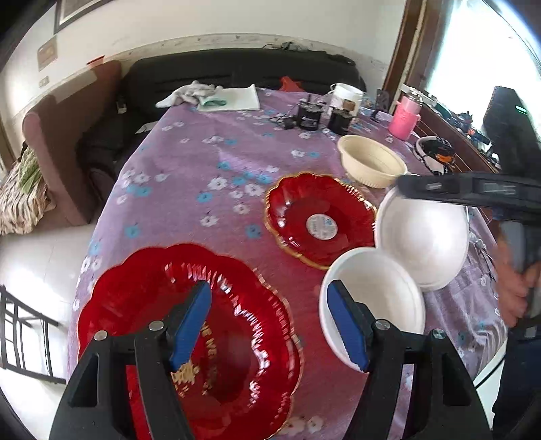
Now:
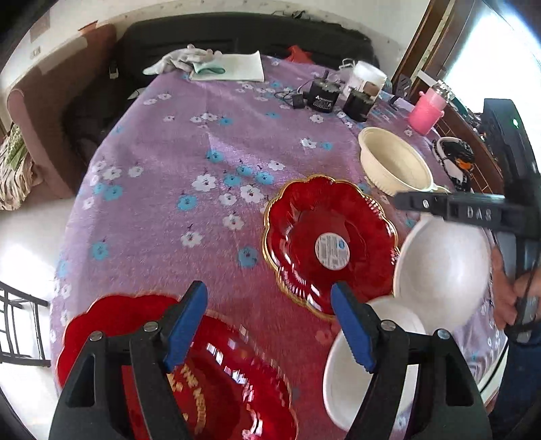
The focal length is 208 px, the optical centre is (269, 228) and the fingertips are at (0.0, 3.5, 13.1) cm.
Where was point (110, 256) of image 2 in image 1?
[141, 234]
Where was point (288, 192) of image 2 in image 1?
[281, 185]
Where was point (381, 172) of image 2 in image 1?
[360, 168]
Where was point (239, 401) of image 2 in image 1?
[249, 344]
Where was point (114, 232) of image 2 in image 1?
[144, 218]
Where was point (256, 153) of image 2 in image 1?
[256, 161]
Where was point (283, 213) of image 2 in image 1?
[278, 200]
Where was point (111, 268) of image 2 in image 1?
[142, 242]
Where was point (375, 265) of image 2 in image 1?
[359, 234]
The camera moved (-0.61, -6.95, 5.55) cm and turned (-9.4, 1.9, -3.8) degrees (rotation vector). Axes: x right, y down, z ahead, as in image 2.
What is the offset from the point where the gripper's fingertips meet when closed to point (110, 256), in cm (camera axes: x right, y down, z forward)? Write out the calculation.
Match in image 1: (141, 234)
Lens distortion: too large to triangulate
Estimated depth ≈ 16.9 cm
Right of the camera ≈ -16.5 cm
Down from the camera ≈ 2.9 cm
Offset = (right, down, depth) - fingertips = (-16.5, 2.9, 16.9) - (0.0, 3.5, 13.1) = (-16.5, -0.6, 3.8) cm
Between the fingers? no
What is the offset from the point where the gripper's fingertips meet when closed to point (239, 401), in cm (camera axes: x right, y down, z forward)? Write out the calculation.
Match in image 1: (249, 344)
Lens distortion: too large to triangulate
Estimated depth ≈ 13.0 cm
Right of the camera ≈ -2.6 cm
Down from the camera ≈ 14.7 cm
Offset = (right, down, depth) - fingertips = (-2.6, 14.7, 13.0) - (0.0, 3.5, 13.1) = (-2.6, 11.2, -0.1) cm
Between the fingers? no
